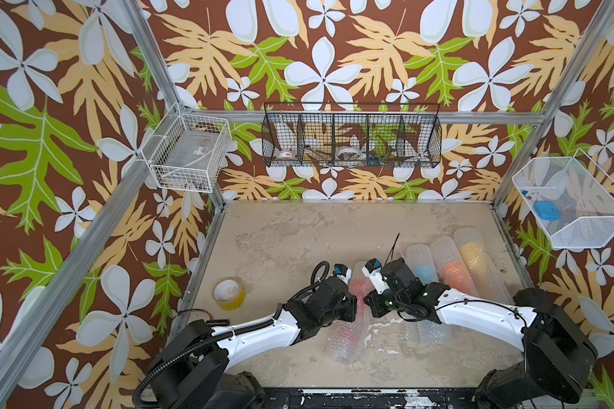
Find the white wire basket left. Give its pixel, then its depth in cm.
(184, 152), 87.0 cm
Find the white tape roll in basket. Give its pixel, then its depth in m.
(344, 153), 0.987 m
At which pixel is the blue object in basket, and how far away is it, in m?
(549, 211), 0.834 m
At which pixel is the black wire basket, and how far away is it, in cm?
(313, 134), 101.9 cm
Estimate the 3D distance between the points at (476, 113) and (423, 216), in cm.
41.6
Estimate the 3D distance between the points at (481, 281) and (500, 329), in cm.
45.1
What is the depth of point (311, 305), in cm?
66.8
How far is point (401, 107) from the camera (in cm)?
94.2
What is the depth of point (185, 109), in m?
0.935
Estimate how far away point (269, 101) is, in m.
0.927
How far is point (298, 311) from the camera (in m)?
0.631
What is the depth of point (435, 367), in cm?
82.6
